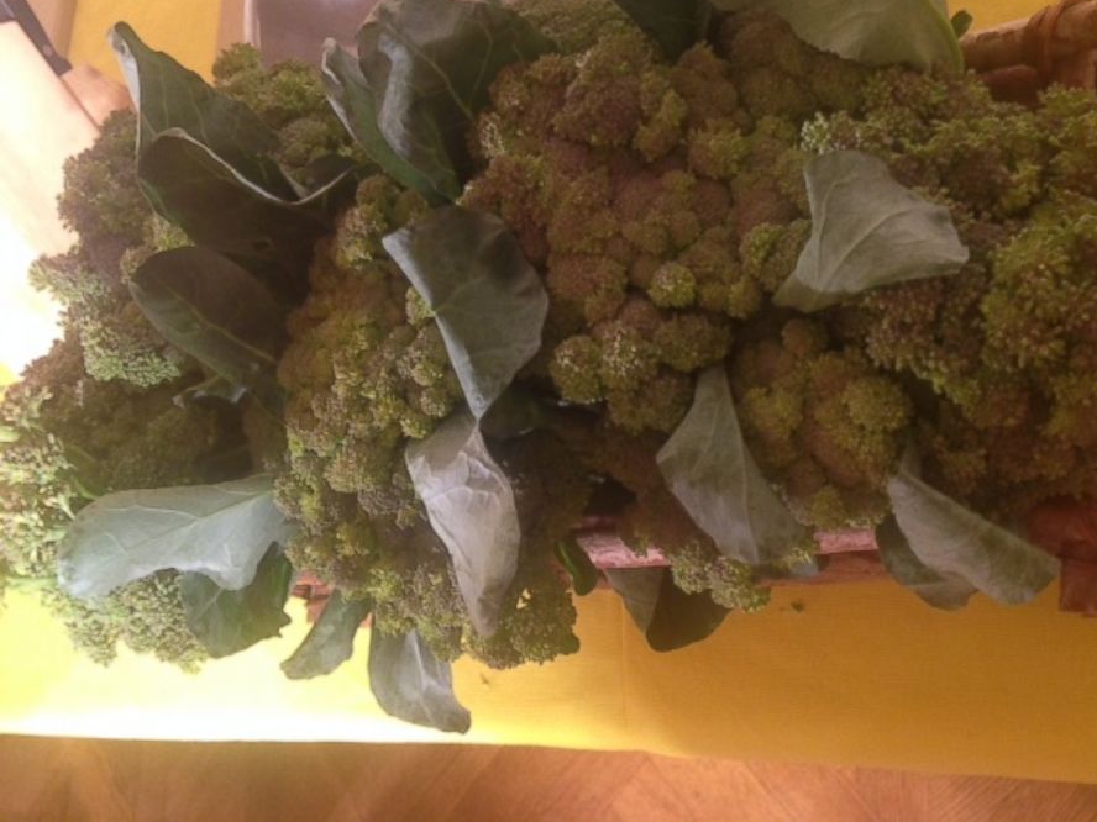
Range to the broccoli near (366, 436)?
21.8 in
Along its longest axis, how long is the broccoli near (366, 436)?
6.9 in
